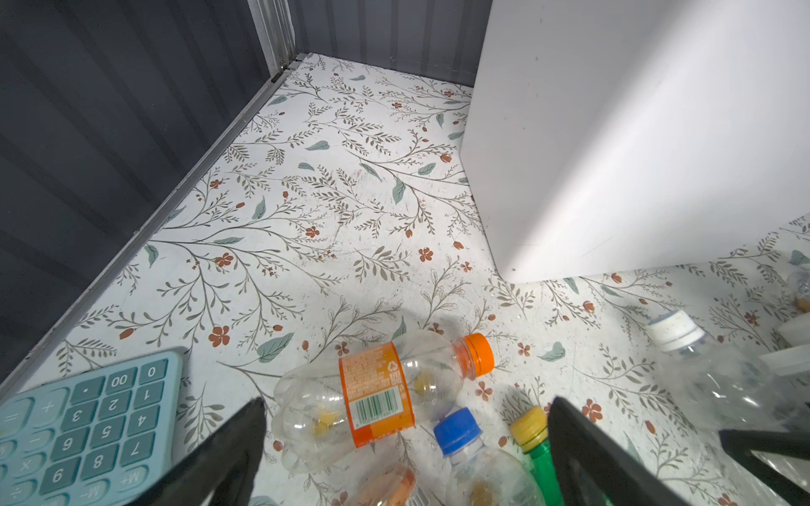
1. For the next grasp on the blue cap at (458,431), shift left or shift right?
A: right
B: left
A
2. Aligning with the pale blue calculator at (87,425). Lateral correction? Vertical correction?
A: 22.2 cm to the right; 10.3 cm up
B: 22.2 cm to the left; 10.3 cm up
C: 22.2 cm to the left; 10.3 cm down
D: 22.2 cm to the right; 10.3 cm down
C
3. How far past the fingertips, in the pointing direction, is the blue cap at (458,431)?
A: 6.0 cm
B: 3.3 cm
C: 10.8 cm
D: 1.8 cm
A
